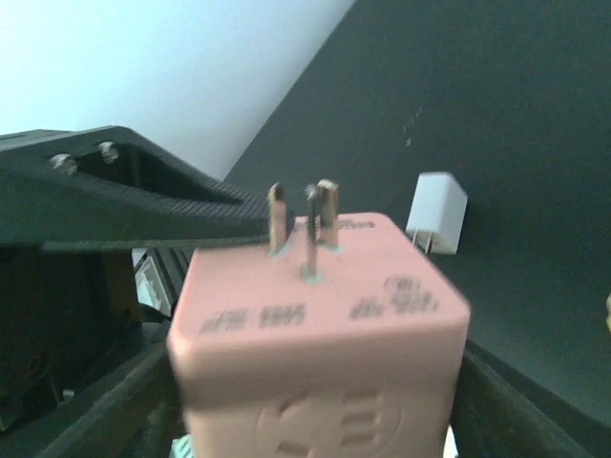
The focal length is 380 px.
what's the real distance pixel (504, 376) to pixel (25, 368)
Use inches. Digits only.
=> 5.1
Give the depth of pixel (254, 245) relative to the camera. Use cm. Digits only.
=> 10.3
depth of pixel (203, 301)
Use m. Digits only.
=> 0.081
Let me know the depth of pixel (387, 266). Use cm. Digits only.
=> 9.0
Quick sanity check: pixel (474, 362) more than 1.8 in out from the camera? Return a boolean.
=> True
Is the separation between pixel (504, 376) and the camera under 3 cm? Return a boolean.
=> False
